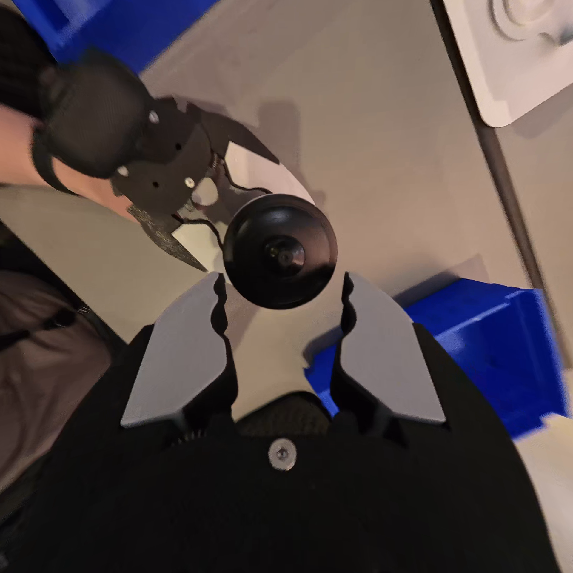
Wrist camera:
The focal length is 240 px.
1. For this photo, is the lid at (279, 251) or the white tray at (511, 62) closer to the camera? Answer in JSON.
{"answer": "lid"}
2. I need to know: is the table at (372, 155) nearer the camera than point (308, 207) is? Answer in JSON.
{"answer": false}
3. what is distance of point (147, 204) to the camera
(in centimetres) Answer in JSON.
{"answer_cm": 17.3}
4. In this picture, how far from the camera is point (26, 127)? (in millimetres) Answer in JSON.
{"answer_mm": 217}
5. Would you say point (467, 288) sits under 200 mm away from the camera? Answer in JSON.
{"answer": false}
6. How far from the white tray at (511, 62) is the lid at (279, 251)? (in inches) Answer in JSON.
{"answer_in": 15.9}
